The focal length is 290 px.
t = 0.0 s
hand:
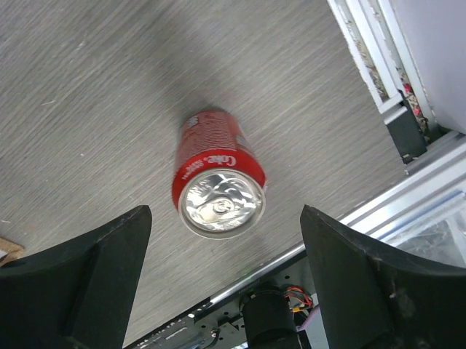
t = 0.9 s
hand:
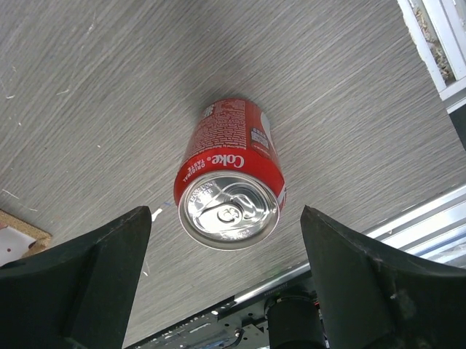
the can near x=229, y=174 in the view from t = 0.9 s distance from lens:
144mm
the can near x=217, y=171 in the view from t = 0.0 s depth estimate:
172mm
